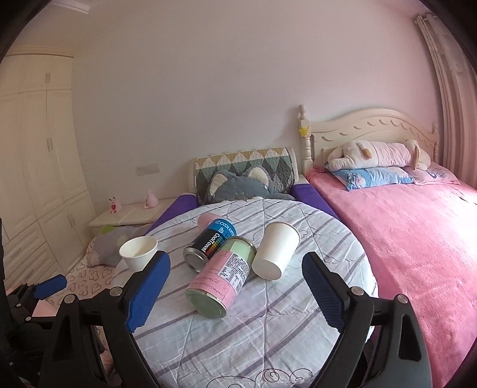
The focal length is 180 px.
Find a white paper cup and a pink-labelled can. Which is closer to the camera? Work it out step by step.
White paper cup: pixel (280, 240), depth ≈ 30.1 cm
Pink-labelled can: pixel (214, 289), depth ≈ 22.1 cm
Depths: 22.1 < 30.1
Closer: pink-labelled can
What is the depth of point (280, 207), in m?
0.55
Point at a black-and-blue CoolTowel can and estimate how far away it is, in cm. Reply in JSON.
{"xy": [207, 243], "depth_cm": 33.4}
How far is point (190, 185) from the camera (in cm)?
129.4
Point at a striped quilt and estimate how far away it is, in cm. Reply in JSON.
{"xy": [274, 340], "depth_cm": 18.6}
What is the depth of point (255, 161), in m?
1.21
